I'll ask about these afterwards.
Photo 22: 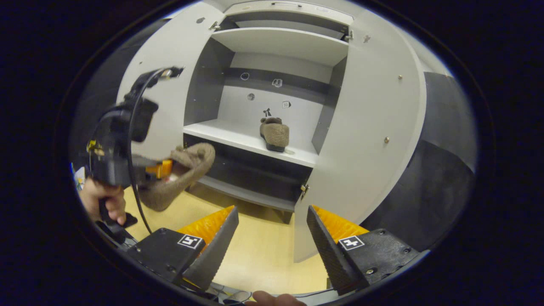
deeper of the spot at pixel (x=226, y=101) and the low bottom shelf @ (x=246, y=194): the spot at pixel (x=226, y=101)
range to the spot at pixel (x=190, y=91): 36 centimeters
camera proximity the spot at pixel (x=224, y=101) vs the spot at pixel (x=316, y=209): the spot at pixel (x=316, y=209)
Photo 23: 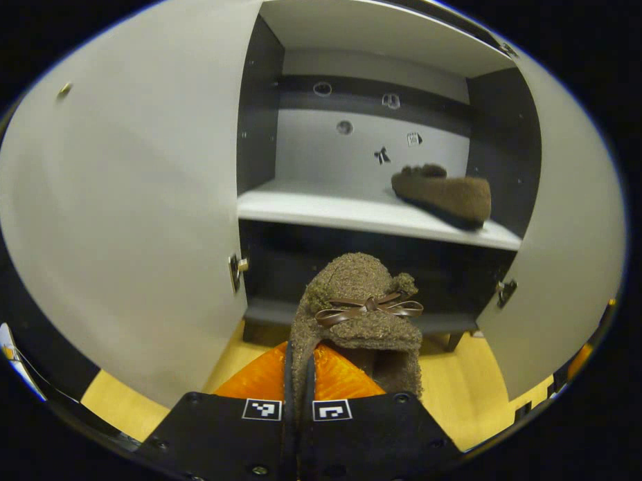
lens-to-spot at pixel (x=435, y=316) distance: 39 centimeters
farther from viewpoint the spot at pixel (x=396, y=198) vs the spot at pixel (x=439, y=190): the spot at pixel (x=396, y=198)
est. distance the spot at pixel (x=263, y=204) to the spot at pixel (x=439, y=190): 28 centimeters
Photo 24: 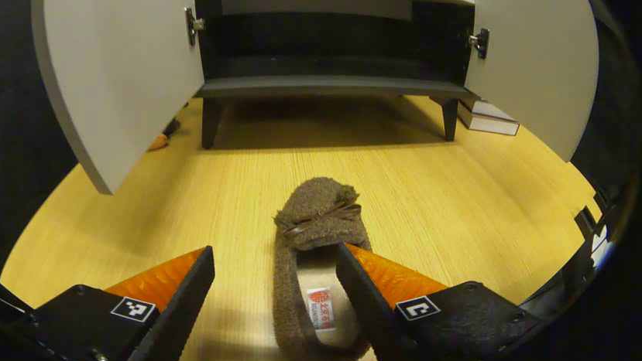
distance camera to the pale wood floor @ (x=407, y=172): 37 centimeters
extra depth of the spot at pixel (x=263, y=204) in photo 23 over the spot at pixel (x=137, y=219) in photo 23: 20 centimeters
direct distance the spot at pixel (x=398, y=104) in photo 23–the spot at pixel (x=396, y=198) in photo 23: 30 centimeters
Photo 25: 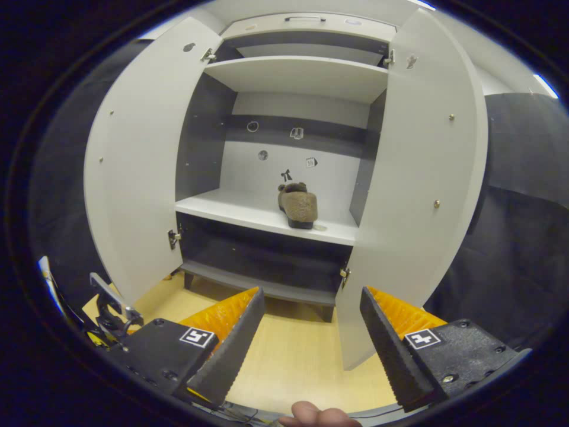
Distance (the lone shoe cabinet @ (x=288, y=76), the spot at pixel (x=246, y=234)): 62 centimeters
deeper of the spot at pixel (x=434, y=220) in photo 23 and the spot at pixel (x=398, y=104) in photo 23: the spot at pixel (x=398, y=104) in photo 23
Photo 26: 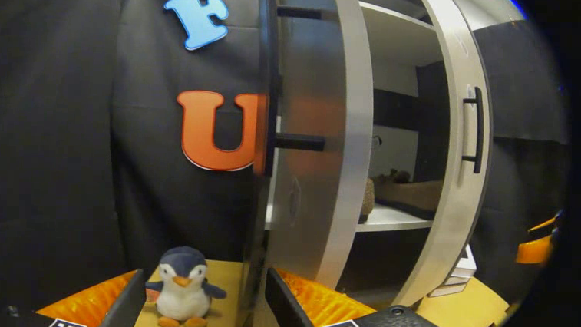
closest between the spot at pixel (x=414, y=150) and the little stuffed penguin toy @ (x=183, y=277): the little stuffed penguin toy @ (x=183, y=277)
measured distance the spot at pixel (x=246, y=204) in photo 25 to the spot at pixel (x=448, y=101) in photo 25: 53 centimeters
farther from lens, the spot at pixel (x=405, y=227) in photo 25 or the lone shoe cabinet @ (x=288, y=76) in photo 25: the lone shoe cabinet @ (x=288, y=76) in photo 25
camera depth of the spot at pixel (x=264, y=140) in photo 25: 63 centimeters
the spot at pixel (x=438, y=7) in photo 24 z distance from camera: 36 centimeters
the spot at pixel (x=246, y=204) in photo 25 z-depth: 54 centimeters
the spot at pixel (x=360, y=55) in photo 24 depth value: 52 centimeters
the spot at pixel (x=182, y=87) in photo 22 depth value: 31 centimeters
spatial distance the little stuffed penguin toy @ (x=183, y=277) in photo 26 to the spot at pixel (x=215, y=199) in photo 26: 46 centimeters
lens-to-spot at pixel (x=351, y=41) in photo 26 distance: 11 centimeters
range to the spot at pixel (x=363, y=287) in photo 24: 11 centimeters
